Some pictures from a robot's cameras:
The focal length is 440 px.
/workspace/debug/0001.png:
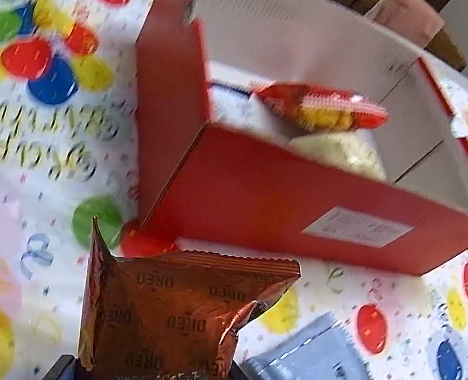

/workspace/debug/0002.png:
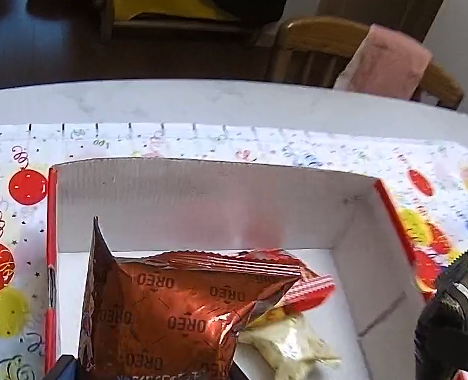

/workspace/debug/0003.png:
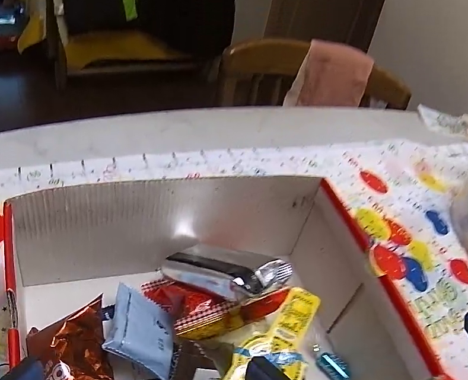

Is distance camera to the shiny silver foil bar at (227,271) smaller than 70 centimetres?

yes

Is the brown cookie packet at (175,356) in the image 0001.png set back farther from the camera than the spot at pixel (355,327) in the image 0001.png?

no

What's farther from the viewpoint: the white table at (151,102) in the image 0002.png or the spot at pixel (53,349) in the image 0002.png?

The white table at (151,102) in the image 0002.png is deeper.

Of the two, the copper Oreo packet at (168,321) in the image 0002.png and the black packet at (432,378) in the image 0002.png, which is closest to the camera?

The copper Oreo packet is the nearer one.

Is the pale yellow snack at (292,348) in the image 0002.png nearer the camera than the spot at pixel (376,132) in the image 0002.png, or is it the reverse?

Going with the pale yellow snack at (292,348) in the image 0002.png.

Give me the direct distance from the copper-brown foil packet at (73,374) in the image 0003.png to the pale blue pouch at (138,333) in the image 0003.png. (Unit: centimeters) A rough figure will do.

approx 7 centimetres

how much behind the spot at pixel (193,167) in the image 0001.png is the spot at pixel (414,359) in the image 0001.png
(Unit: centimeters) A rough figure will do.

Looks like 11 centimetres.

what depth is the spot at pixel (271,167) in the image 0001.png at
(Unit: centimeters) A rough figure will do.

Its depth is about 23 centimetres.

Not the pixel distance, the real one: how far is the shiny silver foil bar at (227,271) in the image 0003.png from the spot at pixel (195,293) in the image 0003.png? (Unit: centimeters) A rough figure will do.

Straight line: 3 centimetres.

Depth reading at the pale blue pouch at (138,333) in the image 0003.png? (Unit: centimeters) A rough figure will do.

It's 31 centimetres away.

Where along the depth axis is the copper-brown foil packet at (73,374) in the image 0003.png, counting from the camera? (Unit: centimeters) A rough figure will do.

It's 25 centimetres away.

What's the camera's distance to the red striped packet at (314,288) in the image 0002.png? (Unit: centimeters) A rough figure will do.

Maybe 34 centimetres.

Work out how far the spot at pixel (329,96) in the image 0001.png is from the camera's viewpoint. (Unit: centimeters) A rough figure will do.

Approximately 37 centimetres.

